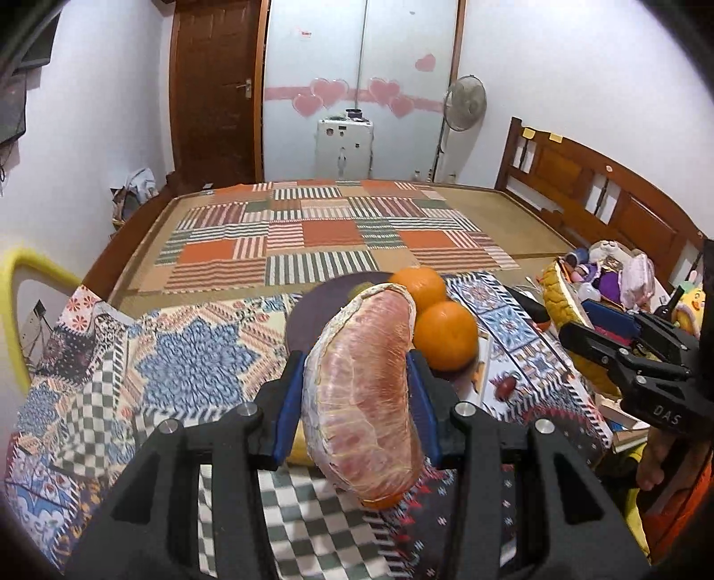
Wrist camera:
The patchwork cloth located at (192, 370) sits 23 cm from the camera.
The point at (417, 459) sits 9 cm from the camera.
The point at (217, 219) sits 89 cm from the camera.
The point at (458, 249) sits 84 cm from the camera.
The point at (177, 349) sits 25 cm from the camera.
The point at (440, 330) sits 22 cm from the camera.
